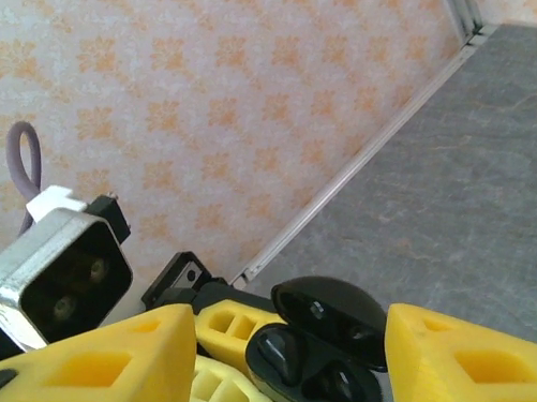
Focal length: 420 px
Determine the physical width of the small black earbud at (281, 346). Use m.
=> 0.017 m wide.
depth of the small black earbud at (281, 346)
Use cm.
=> Its depth is about 13.6 cm.
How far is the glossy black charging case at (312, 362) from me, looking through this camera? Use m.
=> About 0.135 m from the camera.
